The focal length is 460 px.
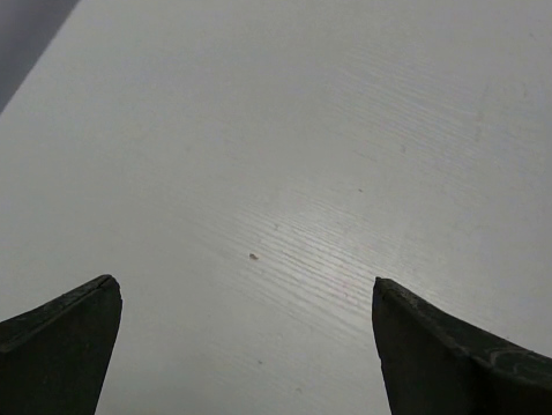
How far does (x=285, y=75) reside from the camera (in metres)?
0.399

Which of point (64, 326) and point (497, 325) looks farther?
point (497, 325)

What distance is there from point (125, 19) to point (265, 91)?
0.481 ft

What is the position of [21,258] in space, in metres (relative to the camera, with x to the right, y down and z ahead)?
(-0.201, 0.040, 0.347)

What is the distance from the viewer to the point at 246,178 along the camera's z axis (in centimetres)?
37.0

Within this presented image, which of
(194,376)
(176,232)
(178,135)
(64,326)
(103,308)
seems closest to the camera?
(64,326)

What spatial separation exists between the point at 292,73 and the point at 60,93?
0.660ft

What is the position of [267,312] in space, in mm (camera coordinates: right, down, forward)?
(-7, 79, 338)

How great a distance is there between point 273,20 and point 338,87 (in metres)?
0.088

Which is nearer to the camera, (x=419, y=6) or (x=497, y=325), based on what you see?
(x=497, y=325)

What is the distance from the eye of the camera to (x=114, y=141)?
37.7 cm

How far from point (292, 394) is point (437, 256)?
15.3cm

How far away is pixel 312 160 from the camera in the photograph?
0.376 metres

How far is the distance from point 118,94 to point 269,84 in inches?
5.12

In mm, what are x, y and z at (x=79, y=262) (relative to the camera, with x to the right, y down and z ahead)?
(-154, 43, 347)

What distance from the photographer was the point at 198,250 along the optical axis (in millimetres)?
351

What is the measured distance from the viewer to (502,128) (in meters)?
0.388

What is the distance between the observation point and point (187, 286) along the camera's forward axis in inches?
13.50

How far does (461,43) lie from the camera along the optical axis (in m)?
0.412

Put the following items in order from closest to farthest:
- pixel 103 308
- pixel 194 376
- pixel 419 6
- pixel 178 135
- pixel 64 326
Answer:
pixel 64 326 < pixel 103 308 < pixel 194 376 < pixel 178 135 < pixel 419 6

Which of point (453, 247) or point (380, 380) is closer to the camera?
point (380, 380)

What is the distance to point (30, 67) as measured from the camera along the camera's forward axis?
398 mm

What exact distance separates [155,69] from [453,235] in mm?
285
